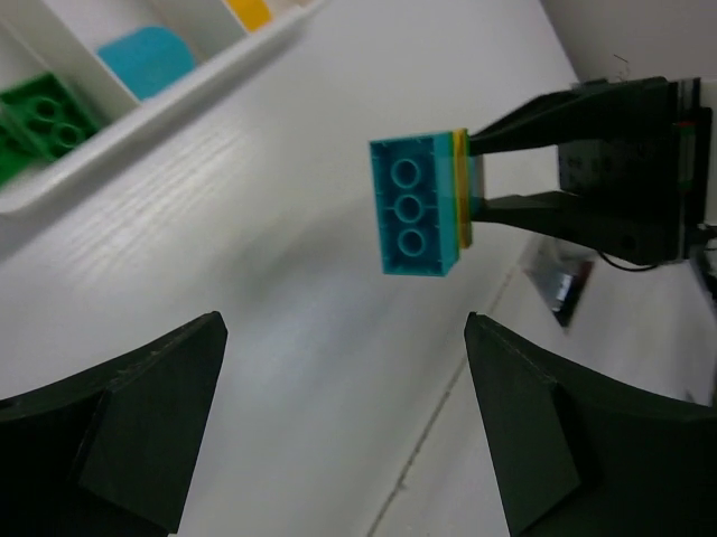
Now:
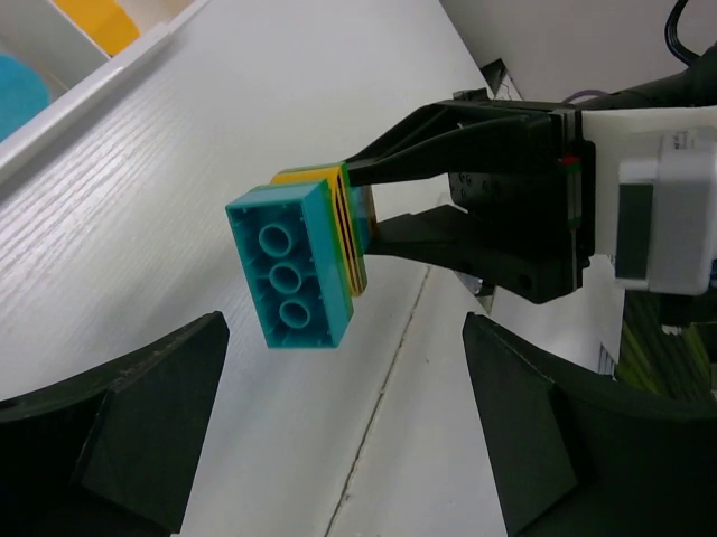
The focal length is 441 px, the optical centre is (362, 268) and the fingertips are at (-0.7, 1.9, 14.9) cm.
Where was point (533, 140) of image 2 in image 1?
[649, 102]
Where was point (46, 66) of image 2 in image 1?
[193, 41]
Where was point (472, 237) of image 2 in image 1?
[578, 207]
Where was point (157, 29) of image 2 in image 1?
[293, 11]
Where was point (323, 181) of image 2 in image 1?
[450, 131]
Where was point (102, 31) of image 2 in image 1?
[243, 11]
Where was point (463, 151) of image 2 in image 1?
[578, 118]
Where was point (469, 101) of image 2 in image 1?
[587, 86]
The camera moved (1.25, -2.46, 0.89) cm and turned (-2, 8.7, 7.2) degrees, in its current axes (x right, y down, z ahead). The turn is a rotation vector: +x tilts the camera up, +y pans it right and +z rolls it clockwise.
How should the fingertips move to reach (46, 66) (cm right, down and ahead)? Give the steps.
Match in image 1: (193, 41)
Lens distortion: small
Corrected for the turn = (193, 41) rotated by (2, -8.7, -7.2) degrees = (75, 32)
Parallax in y = 32 - 66 = -34 px
Pixels from centre = 32 - 268 = -236 px
Depth = (focal length × move down - pixels from centre × move ahead) / parallax = (441 × (-2.46) - (-236) × 0.89) / (-34) = (-1084.86 - (-210.04)) / (-34) = -874.82 / (-34) = 25.7 cm
Right of the camera ≈ -18.7 cm
Down from the camera ≈ -11.9 cm
Offset = (right, down, depth) - fingertips = (-18.7, -11.9, 25.7) - (-0.7, 1.9, 14.9) = (-18.0, -13.8, 10.8) cm
Would closing now pinch that exact spot? no
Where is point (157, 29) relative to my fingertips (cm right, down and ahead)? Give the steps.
Match in image 1: (293, 11)
Lens distortion: small
Corrected for the turn = (293, 11) rotated by (2, -8.7, -7.2) degrees = (185, -6)
Parallax in y = -6 - 29 = -35 px
Pixels from centre = -6 - 268 = -274 px
Depth = (focal length × move down - pixels from centre × move ahead) / parallax = (441 × (-2.46) - (-274) × 0.89) / (-35) = (-1084.86 - (-243.86)) / (-35) = -841 / (-35) = 24.0 cm
Right of the camera ≈ -11.3 cm
Down from the camera ≈ -13.3 cm
Offset = (right, down, depth) - fingertips = (-11.3, -13.3, 24.0) - (-0.7, 1.9, 14.9) = (-10.6, -15.2, 9.1) cm
Would closing now pinch that exact spot? no
